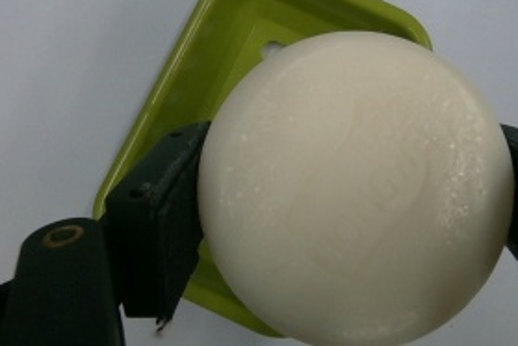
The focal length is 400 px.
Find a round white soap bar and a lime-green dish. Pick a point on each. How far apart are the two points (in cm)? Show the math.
Round white soap bar: pixel (357, 185), depth ≈ 7.4 cm
Lime-green dish: pixel (271, 2), depth ≈ 17.9 cm
Gap in the image plane ≈ 7.0 cm
Depth gap = 17.9 - 7.4 = 10.5 cm
Distance = sqrt(gap in the image plane^2 + depth gap^2) = sqrt(7.0^2 + 10.5^2) = 12.6 cm
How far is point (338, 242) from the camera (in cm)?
7.3
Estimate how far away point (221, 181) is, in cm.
7.7
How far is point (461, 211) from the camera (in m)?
0.073
